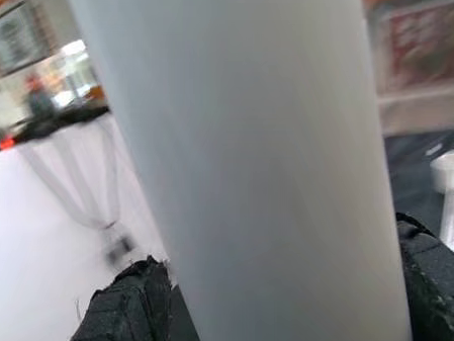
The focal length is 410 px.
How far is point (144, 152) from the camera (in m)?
0.060
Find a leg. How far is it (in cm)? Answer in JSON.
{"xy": [247, 179], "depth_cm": 5.4}
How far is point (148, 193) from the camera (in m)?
0.065
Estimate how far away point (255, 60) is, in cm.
5.0
